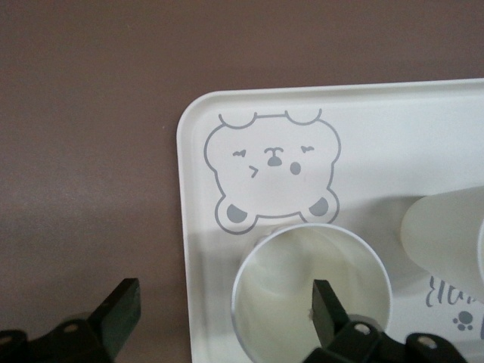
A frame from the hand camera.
Aligning the fingers with the tray at 355,153, as seen in the wrist camera, takes a vertical move of 8.1 cm up.
In camera coordinates, the tray at 355,153 has a depth of 22.5 cm.
Measured against the claw, the cup at 273,285 lies right.
Along the gripper's pointing direction, the cup at 273,285 lies ahead of the fingertips by 5.1 cm.
Aligning the TCP with the tray at 355,153 requires a shift to the right.
